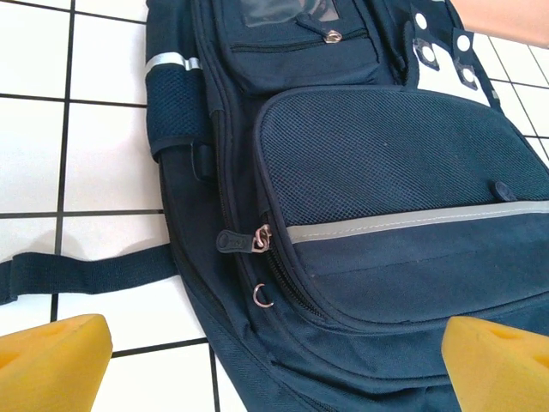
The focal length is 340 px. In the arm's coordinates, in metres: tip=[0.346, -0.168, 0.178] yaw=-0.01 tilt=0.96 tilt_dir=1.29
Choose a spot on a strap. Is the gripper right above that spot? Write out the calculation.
Strap: at (33, 274)
Where the gripper would land: (191, 353)
Gap right in the image ~ -0.100 m
Gap up in the image ~ 0.040 m
Image right, in the arm's axes = (cos(yaw), sin(yaw)) = (cos(-0.01), sin(-0.01)) = (1.000, -0.010)
Image up, in the arm's axes = (-sin(yaw), cos(yaw)) = (0.010, 1.000)
Move = gap right * image right + gap up * image up = -0.100 * (1.000, -0.010) + 0.040 * (0.010, 1.000) = (-0.100, 0.041) m
New position = tip + move = (0.346, -0.168) + (-0.100, 0.041) = (0.246, -0.127) m
Distance to move = sqrt((-0.100)**2 + 0.041**2) = 0.108 m
Lined up (within 0.02 m)? 0.108 >= 0.02, so no
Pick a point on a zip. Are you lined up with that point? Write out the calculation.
Zip: at (361, 33)
Where the gripper would land: (191, 353)
Gap right in the image ~ 0.095 m
Gap up in the image ~ 0.233 m
Image right, in the arm's axes = (cos(yaw), sin(yaw)) = (cos(-0.01), sin(-0.01)) = (1.000, -0.010)
Image up, in the arm's axes = (-sin(yaw), cos(yaw)) = (0.010, 1.000)
Move = gap right * image right + gap up * image up = 0.095 * (1.000, -0.010) + 0.233 * (0.010, 1.000) = (0.097, 0.232) m
New position = tip + move = (0.346, -0.168) + (0.097, 0.232) = (0.443, 0.064) m
Distance to move = sqrt(0.097**2 + 0.232**2) = 0.251 m
Lined up (within 0.02 m)? 0.251 >= 0.02, so no
